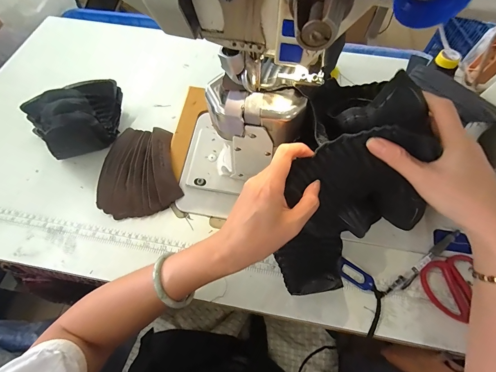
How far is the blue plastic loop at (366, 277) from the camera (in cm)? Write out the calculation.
Opposite edges: (340, 265), (376, 288)
Physical size parallel to the image plane ≈ 5.7 cm
Apparent size = sqrt((376 - 340)^2 + (288 - 265)^2) = 43 px
Focal length ≈ 270 px
Distance from the camera = focal length * physical size / apparent size = 270 * 5.7 / 43 = 35.8 cm
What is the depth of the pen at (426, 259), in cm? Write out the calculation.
Opposite edges: (388, 294), (456, 229)
Physical size parallel to the image plane ≈ 12.7 cm
Apparent size = sqrt((456 - 388)^2 + (294 - 229)^2) = 94 px
Distance from the camera = focal length * physical size / apparent size = 270 * 12.7 / 94 = 36.5 cm
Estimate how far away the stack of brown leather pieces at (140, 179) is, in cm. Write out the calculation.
Opposite edges: (131, 128), (131, 217)
Physical size parallel to the image plane ≈ 14.0 cm
Apparent size = 217 - 128 = 89 px
Distance from the camera = focal length * physical size / apparent size = 270 * 14.0 / 89 = 42.5 cm
